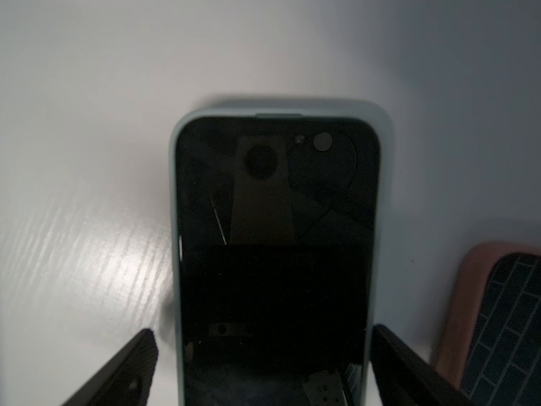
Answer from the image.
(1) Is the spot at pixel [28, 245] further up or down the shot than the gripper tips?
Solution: The spot at pixel [28, 245] is further up in the shot.
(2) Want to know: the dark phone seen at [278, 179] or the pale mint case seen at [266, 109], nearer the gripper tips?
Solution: It would be the dark phone.
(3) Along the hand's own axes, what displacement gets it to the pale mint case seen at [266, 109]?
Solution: It's 0.1 inches right, 2.9 inches up and 1.3 inches forward.
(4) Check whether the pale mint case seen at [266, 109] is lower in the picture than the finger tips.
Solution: No.
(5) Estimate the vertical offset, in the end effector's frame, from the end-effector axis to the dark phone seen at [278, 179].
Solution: For the arm to point straight at the dark phone seen at [278, 179], its up/down shift in the gripper's frame is 2.1 inches up.
